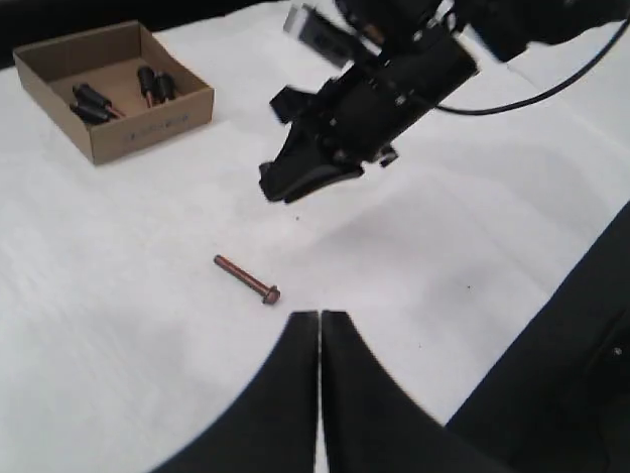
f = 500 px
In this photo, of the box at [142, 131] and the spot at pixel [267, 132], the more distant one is the spot at pixel [267, 132].
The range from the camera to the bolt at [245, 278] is 47.4 cm.
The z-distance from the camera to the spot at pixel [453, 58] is 33.9 cm.
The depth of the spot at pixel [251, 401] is 7.9 cm.
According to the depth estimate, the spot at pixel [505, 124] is 73.3 cm from the camera.
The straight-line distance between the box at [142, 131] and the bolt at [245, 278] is 20.1 cm.
